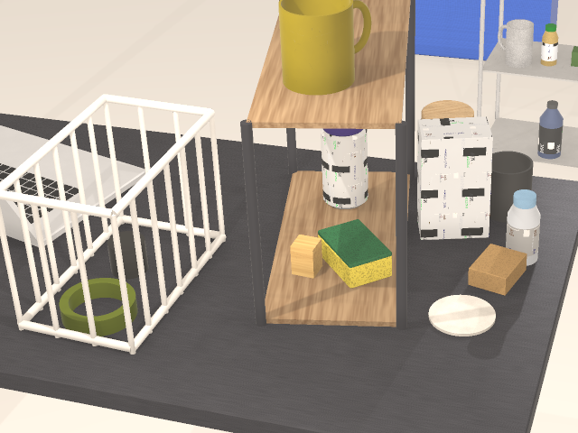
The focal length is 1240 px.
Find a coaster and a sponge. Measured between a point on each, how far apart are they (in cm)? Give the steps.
Coaster: at (461, 315), depth ≈ 158.1 cm
Sponge: at (355, 253), depth ≈ 163.7 cm
Difference in the image plane ≈ 15.4 cm
Depth difference = 163.7 - 158.1 = 5.6 cm
Distance = √(difference in the image plane² + depth difference²) = √(15.4² + 5.6²) = 16.4 cm
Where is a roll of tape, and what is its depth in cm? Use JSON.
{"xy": [97, 291], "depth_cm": 165.5}
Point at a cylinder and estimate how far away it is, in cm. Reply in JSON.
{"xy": [127, 254], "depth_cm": 167.5}
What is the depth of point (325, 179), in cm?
179.8
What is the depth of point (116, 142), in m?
2.045
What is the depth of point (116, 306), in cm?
164.2
